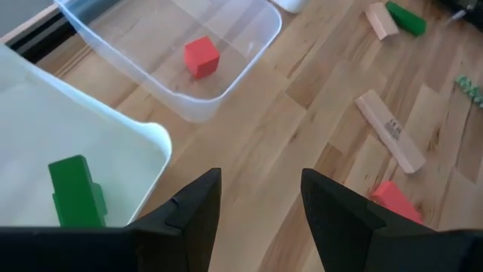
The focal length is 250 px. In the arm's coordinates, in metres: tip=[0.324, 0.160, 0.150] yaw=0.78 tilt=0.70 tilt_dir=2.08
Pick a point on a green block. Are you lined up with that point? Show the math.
Green block: at (75, 193)
Where the gripper would land if lowered vertically: (220, 204)
Error right in the picture ≈ -0.126 m
Error up in the picture ≈ 0.005 m
Picture right, in the arm's axes = (cos(yaw), sin(yaw)) = (cos(0.78), sin(0.78)) = (0.711, 0.703)
Picture up, in the arm's axes = (-sin(yaw), cos(yaw)) = (-0.703, 0.711)
Move = error right * picture right + error up * picture up = -0.126 * (0.711, 0.703) + 0.005 * (-0.703, 0.711) = (-0.093, -0.085) m
Goal = tip + move = (0.324, 0.160) + (-0.093, -0.085) = (0.231, 0.075) m
Distance to move = sqrt((-0.093)^2 + (-0.085)^2) = 0.126 m
Lined up (within 0.02 m)? 0.126 >= 0.02, so no
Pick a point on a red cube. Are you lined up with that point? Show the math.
Red cube: at (201, 56)
Where the gripper would land if lowered vertically: (220, 204)
Error right in the picture ≈ -0.030 m
Error up in the picture ≈ 0.158 m
Picture right, in the arm's axes = (cos(yaw), sin(yaw)) = (cos(0.78), sin(0.78)) = (0.711, 0.703)
Picture up, in the arm's axes = (-sin(yaw), cos(yaw)) = (-0.703, 0.711)
Move = error right * picture right + error up * picture up = -0.030 * (0.711, 0.703) + 0.158 * (-0.703, 0.711) = (-0.132, 0.091) m
Goal = tip + move = (0.324, 0.160) + (-0.132, 0.091) = (0.192, 0.251) m
Distance to move = sqrt((-0.132)^2 + 0.091^2) = 0.160 m
Lined up (within 0.02 m)? 0.160 >= 0.02, so no
